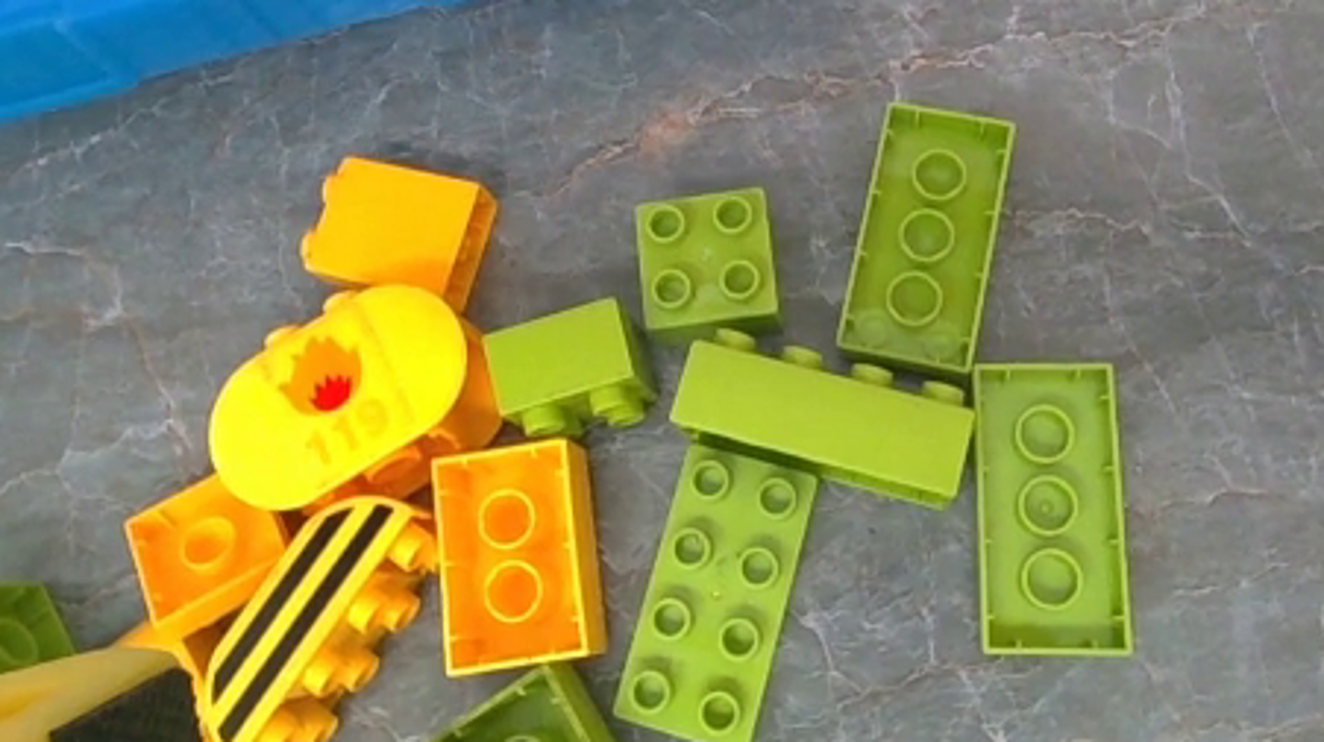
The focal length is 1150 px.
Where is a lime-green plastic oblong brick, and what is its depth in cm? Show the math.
Location: (940, 171)
Edge pixels: (902, 364), (952, 114)
Size in pixels = sqrt((952 - 902)^2 + (364 - 114)^2) = 255 px
Physical size ≈ 6.4 cm
Distance from the camera = focal length * physical size / size in pixels = 1150 * 6.4 / 255 = 28.9 cm
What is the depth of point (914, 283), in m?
0.28
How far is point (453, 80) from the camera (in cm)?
31.5
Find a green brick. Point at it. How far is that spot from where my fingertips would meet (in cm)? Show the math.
Where the fingertips would meet: pixel (765, 703), depth ≈ 9.3 cm
Green brick: pixel (1052, 532), depth ≈ 25.4 cm
Forward = object depth - fingertip depth = 25.4 - 9.3 = 16.1 cm
Right of the fingertips ≈ 6.4 cm
Down from the fingertips ≈ 2.2 cm
Distance = sqrt(forward^2 + right^2 + down^2) = sqrt(16.1^2 + 6.4^2 + 2.2^2) = 17.5 cm
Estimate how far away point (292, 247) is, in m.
0.31
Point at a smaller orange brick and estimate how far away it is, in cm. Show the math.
Location: (524, 602)
Edge pixels: (504, 448), (528, 664)
Size in pixels = sqrt((528 - 504)^2 + (664 - 448)^2) = 217 px
Physical size ≈ 4.8 cm
Distance from the camera = focal length * physical size / size in pixels = 1150 * 4.8 / 217 = 25.4 cm
